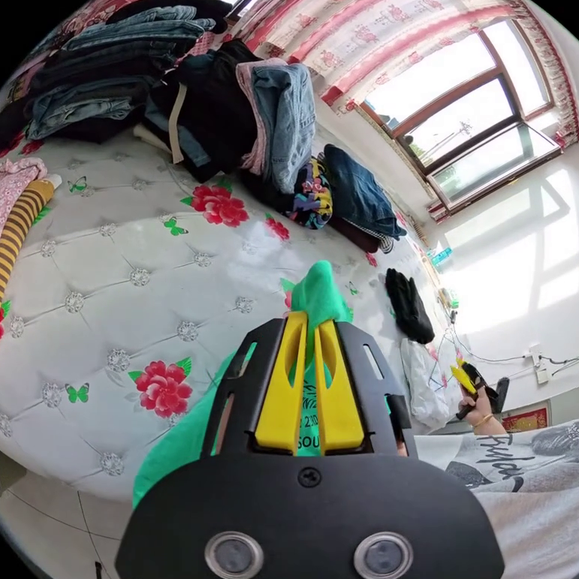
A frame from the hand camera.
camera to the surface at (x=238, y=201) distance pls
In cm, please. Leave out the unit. 55.0
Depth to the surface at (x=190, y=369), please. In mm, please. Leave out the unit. 303
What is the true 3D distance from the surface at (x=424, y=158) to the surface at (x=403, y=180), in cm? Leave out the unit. 47.0
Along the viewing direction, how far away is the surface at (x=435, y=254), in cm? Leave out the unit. 191.7
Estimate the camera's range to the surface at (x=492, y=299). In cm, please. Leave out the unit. 138.3
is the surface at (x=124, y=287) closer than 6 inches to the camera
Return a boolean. false
